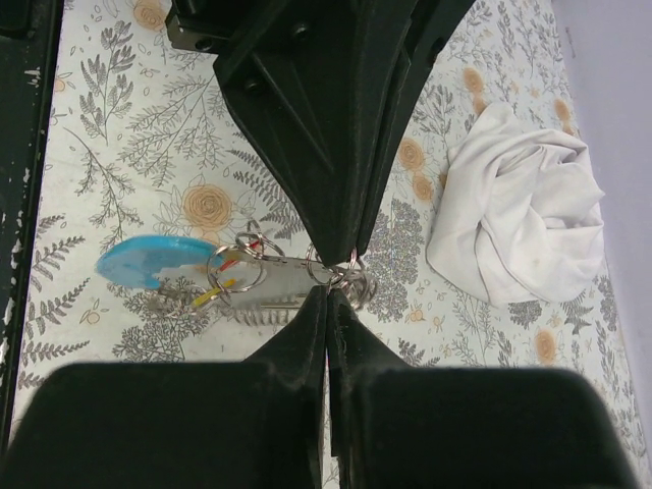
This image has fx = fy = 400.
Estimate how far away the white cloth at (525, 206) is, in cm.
46.3
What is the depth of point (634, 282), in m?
0.579
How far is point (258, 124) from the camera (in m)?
0.150
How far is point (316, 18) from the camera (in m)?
0.122
